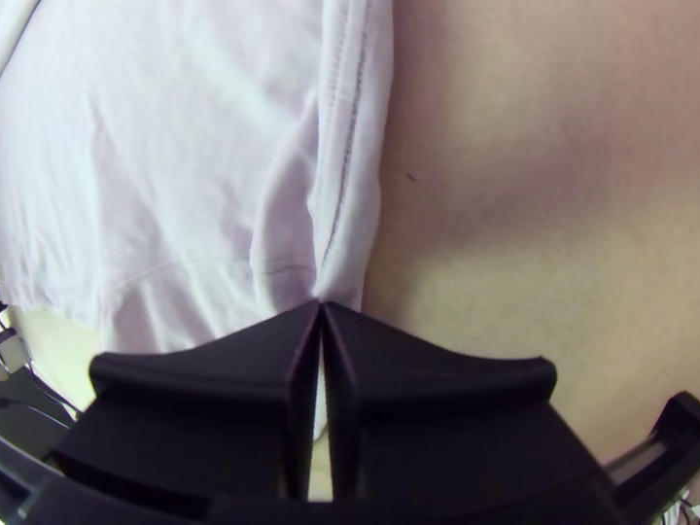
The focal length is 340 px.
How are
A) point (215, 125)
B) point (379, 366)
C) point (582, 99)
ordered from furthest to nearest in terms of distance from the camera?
point (215, 125) > point (582, 99) > point (379, 366)

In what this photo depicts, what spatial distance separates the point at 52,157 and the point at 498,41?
27.6 cm

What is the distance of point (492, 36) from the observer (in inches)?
3.40

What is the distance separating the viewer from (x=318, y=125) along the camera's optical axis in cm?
10.6

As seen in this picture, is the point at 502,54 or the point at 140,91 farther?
the point at 140,91

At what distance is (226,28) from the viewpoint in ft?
0.34

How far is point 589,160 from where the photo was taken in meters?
0.09

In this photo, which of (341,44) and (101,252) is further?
(101,252)

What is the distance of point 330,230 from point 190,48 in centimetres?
10.2

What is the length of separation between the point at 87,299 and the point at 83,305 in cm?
1.5

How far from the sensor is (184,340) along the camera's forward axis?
6.66 inches

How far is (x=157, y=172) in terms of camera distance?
139 mm

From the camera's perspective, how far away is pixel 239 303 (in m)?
0.15

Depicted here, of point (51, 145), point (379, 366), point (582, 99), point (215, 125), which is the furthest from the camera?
point (51, 145)

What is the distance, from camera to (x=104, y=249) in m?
0.17

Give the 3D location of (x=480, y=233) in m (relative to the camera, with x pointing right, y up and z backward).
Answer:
(0.048, 0.009, -0.115)

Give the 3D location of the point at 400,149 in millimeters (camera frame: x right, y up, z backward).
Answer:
(18, 39, -110)

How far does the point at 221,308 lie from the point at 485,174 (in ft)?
0.44

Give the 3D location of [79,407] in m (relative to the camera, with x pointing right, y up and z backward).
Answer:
(-0.392, -0.237, -0.342)

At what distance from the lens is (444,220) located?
0.12 meters

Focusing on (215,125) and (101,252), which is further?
(101,252)

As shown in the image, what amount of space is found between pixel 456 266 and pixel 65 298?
312 mm

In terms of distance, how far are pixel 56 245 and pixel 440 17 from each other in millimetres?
300
